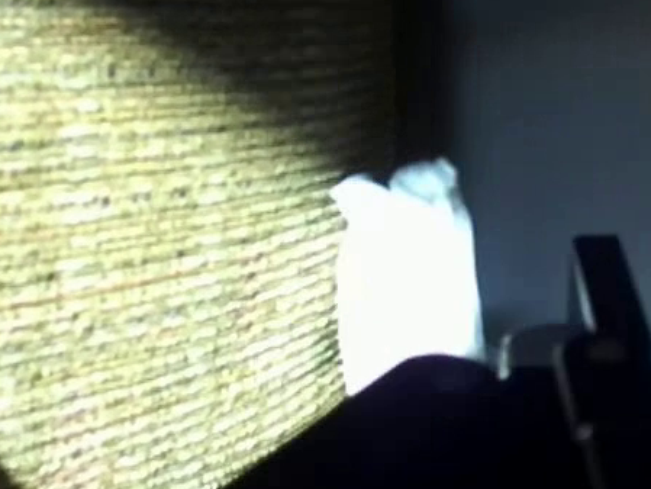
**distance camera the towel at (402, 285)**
21.0 centimetres or so.

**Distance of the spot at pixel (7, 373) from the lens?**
I'd estimate 17.8 centimetres.

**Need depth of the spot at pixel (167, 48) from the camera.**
Estimated at 18.1 centimetres.

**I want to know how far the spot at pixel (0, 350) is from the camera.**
Depth: 17.6 centimetres.

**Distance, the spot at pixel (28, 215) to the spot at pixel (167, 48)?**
Roughly 3.5 centimetres.

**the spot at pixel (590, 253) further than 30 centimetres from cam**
No

